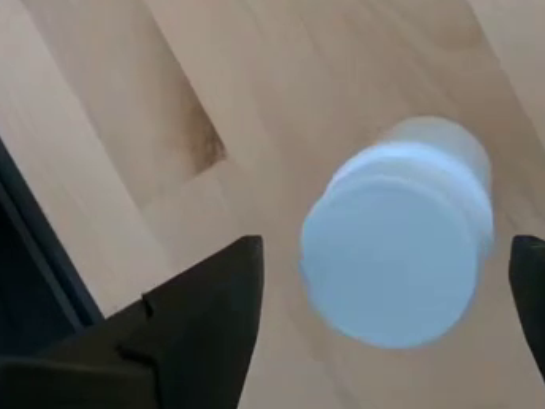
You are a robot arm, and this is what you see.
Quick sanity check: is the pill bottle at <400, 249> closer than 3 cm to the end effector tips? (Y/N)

Y

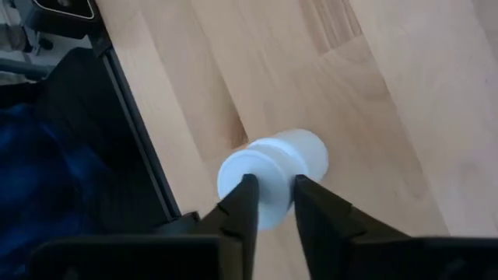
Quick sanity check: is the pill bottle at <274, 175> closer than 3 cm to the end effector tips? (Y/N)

Y

